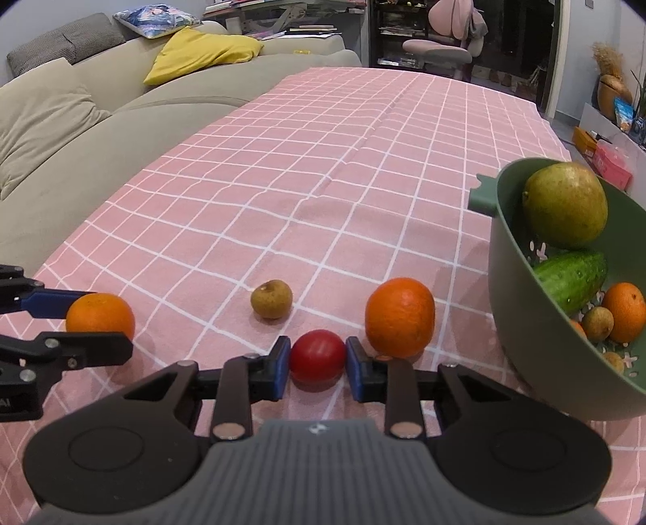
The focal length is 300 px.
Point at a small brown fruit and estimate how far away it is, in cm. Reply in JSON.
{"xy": [271, 299], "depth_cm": 18.8}
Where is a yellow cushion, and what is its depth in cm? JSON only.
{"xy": [201, 53], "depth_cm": 93.1}
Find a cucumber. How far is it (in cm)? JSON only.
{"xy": [573, 278], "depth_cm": 12.4}
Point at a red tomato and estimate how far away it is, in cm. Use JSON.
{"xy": [317, 355], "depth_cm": 12.6}
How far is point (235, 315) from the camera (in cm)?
20.3
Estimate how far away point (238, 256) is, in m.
0.242
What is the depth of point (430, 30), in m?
1.686
